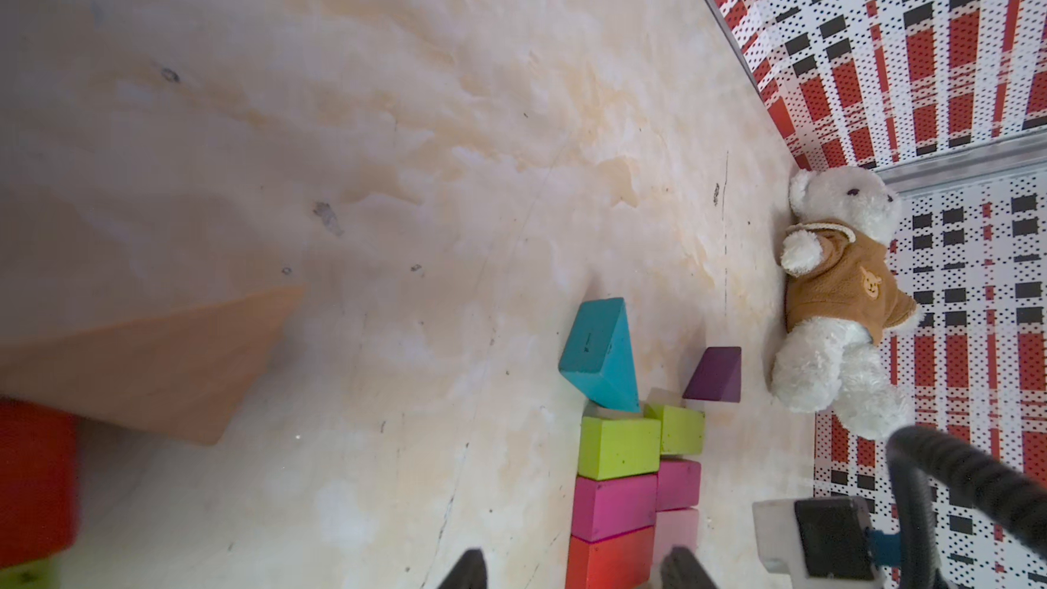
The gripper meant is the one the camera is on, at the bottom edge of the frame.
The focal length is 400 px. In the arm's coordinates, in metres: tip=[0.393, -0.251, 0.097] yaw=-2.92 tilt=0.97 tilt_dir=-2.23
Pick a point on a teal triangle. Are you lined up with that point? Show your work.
Teal triangle: at (599, 356)
Where the gripper would land if it went straight down: (409, 504)
Error right in the picture ≈ 0.079 m
Error up in the picture ≈ 0.054 m
Picture right, in the arm's axes = (cos(yaw), sin(yaw)) = (cos(-2.92), sin(-2.92)) = (-0.976, -0.220)
Picture up, in the arm's axes = (-sin(yaw), cos(yaw)) = (0.220, -0.976)
Move = error right × picture right + error up × picture up = 0.079 × (-0.976, -0.220) + 0.054 × (0.220, -0.976) = (-0.065, -0.070) m
New position = tip + move = (0.393, -0.251) + (-0.065, -0.070) = (0.328, -0.321) m
Length of the move = √((-0.065)² + (-0.070)²) = 0.096 m
Lined up (within 0.02 m)? 0.096 ≥ 0.02, so no
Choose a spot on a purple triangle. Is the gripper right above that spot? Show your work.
Purple triangle: at (715, 376)
Where the gripper would land if it went straight down: (409, 504)
Error right in the picture ≈ 0.226 m
Error up in the picture ≈ 0.047 m
Picture right, in the arm's axes = (cos(yaw), sin(yaw)) = (cos(-2.92), sin(-2.92)) = (-0.976, -0.220)
Picture up, in the arm's axes = (-sin(yaw), cos(yaw)) = (0.220, -0.976)
Move = error right × picture right + error up × picture up = 0.226 × (-0.976, -0.220) + 0.047 × (0.220, -0.976) = (-0.210, -0.096) m
New position = tip + move = (0.393, -0.251) + (-0.210, -0.096) = (0.183, -0.347) m
Length of the move = √((-0.210)² + (-0.096)²) = 0.231 m
Lined up (within 0.02 m)? 0.231 ≥ 0.02, so no
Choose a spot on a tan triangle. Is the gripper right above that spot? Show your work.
Tan triangle: at (159, 363)
Where the gripper would land if it went straight down: (409, 504)
Error right in the picture ≈ -0.069 m
Error up in the picture ≈ 0.046 m
Picture right, in the arm's axes = (cos(yaw), sin(yaw)) = (cos(-2.92), sin(-2.92)) = (-0.976, -0.220)
Picture up, in the arm's axes = (-sin(yaw), cos(yaw)) = (0.220, -0.976)
Move = error right × picture right + error up × picture up = -0.069 × (-0.976, -0.220) + 0.046 × (0.220, -0.976) = (0.077, -0.030) m
New position = tip + move = (0.393, -0.251) + (0.077, -0.030) = (0.470, -0.281) m
Length of the move = √(0.077² + (-0.030)²) = 0.083 m
Lined up (within 0.02 m)? 0.083 ≥ 0.02, so no
